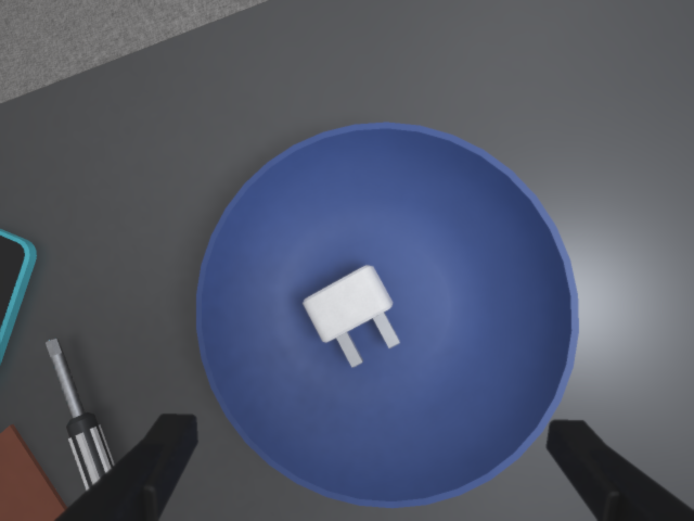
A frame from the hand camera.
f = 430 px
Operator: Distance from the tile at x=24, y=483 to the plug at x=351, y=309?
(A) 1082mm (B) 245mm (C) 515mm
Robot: (B) 245mm
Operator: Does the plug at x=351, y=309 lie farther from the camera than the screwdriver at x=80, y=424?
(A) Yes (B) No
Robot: (B) No
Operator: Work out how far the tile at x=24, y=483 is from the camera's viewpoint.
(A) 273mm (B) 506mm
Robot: (A) 273mm
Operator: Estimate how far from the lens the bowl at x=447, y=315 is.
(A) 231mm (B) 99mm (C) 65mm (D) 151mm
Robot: (A) 231mm
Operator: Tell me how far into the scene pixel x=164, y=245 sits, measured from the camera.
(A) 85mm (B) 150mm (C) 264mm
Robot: (C) 264mm
